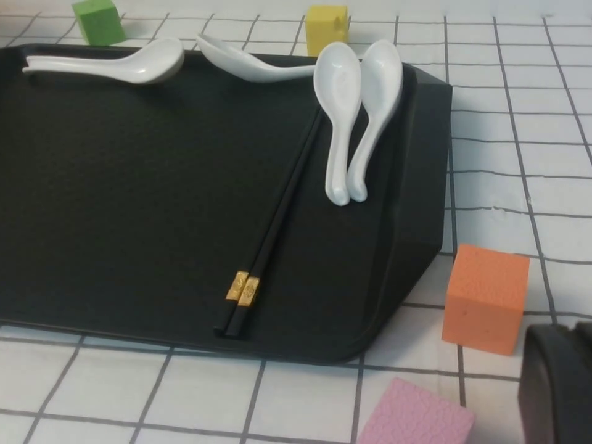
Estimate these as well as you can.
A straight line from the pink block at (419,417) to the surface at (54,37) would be 52.6cm long.
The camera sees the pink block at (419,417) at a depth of 22.3cm.
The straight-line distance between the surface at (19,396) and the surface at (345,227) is 19.2cm.
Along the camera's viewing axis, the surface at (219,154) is 40.3cm out.
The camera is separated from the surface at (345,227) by 34.0cm.
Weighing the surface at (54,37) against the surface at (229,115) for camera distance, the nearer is the surface at (229,115).
